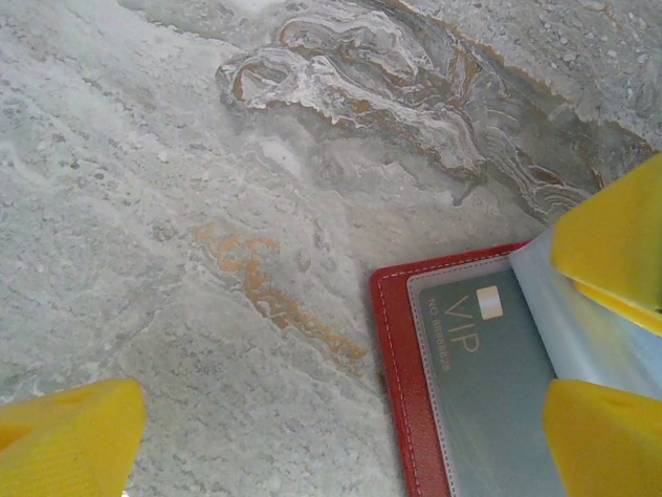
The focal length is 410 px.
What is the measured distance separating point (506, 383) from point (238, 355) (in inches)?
3.77

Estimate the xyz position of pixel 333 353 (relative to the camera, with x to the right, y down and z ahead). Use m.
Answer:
(0.001, 0.037, 0.144)

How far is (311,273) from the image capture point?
5.71 inches

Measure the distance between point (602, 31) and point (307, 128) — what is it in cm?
14.3

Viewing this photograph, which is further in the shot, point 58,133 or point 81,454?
point 58,133

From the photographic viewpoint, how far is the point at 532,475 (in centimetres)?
14.5

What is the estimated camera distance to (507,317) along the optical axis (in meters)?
0.149

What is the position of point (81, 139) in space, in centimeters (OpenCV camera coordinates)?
(-8.3, -3.6, 13.6)

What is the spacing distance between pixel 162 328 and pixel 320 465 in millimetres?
70

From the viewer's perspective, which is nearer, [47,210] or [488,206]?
[47,210]

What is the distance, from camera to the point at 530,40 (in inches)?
6.77

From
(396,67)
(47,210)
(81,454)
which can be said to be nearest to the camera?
(81,454)

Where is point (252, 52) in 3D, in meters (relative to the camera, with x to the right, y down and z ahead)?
(-0.028, -0.071, 0.150)

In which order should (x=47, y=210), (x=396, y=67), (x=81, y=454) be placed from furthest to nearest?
(x=396, y=67) → (x=47, y=210) → (x=81, y=454)

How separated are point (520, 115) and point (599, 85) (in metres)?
0.044

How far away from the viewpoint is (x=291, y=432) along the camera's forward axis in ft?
0.453

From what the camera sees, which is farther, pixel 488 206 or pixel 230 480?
pixel 488 206

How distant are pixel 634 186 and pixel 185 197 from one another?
0.128 meters

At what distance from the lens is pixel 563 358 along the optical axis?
5.74 inches

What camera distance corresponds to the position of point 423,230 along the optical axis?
0.506 ft

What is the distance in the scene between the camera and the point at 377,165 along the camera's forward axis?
0.154m

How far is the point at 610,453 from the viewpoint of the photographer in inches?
2.79

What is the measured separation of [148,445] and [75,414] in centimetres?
6.7
